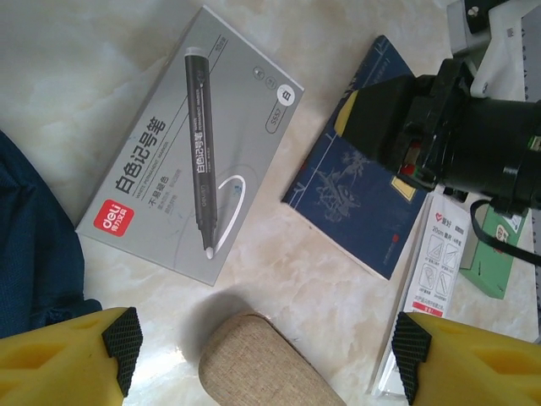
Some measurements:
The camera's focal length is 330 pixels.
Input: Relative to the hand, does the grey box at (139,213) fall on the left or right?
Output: Left.
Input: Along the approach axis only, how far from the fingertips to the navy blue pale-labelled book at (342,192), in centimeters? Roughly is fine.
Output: 19 cm or so.
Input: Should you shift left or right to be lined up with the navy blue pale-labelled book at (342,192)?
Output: For the navy blue pale-labelled book at (342,192), it's right.
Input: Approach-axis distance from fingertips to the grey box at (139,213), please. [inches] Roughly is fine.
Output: 4 in or so.
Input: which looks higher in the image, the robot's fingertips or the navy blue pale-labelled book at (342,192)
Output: In the image, the navy blue pale-labelled book at (342,192) appears higher than the robot's fingertips.
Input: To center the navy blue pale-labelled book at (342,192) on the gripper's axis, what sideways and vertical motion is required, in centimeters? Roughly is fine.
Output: To line the gripper up with the navy blue pale-labelled book at (342,192) in its own frame, it should move 6 cm to the right and 4 cm down.
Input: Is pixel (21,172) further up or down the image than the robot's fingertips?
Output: In the image, pixel (21,172) appears further up.
